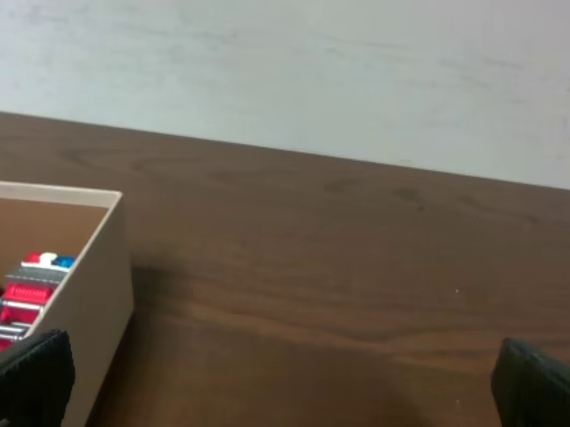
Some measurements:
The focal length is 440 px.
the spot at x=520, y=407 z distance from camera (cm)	8.6
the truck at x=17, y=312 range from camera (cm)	24.0
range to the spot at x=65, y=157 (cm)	53.9
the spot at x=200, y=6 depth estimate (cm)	51.7
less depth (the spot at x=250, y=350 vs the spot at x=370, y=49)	spot at x=250, y=350
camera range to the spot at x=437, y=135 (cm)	56.8
